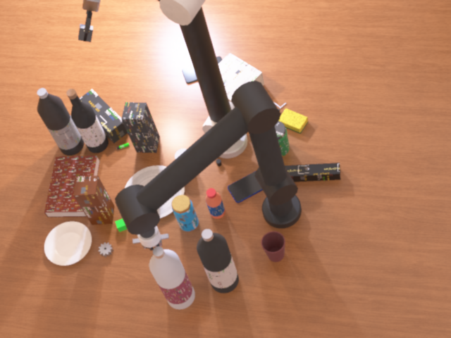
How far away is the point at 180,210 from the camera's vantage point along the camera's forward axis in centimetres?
251.4

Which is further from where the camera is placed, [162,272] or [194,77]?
[194,77]

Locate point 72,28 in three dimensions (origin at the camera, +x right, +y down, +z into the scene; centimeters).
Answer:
(-58.8, -54.2, 317.2)

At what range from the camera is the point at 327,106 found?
2.795 metres

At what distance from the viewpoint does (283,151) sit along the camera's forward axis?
2.690 meters

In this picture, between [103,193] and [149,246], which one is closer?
[149,246]

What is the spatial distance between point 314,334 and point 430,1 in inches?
52.05

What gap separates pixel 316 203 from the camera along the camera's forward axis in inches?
102.59

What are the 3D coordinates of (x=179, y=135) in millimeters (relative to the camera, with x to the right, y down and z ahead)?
(-159, -115, 2828)

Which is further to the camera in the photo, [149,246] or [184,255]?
[184,255]

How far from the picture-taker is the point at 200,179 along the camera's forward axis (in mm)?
2720

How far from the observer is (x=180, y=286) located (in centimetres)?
236.8

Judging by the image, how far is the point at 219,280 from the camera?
7.918 feet

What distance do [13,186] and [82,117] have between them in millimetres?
376

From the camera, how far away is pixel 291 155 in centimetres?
271.5

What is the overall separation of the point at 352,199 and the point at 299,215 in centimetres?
18.0

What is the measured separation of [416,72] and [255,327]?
1.053 metres

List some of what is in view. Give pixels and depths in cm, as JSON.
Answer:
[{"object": "box", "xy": [314, 172], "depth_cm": 262.3}, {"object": "bottle", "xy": [215, 203], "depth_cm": 255.6}]
